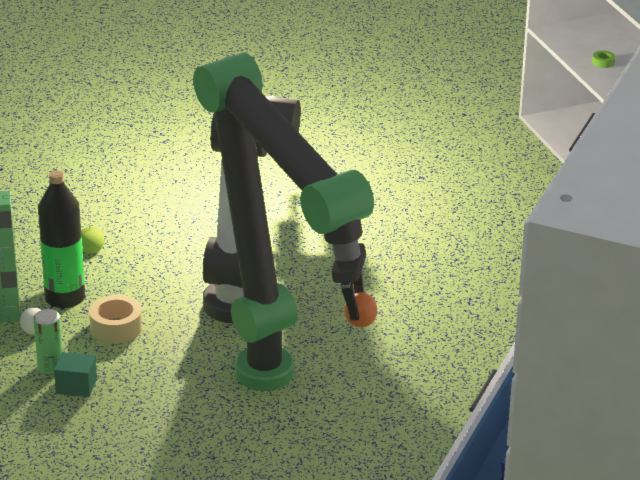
The distance between the lens and the box at (75, 374) is four hundred centimetres.
Depth-wise, of the spot at pixel (209, 49) and the can at (47, 340), the nearer is the can at (47, 340).
The estimated depth of the bottle at (61, 244) from the camera is four hundred twenty centimetres.
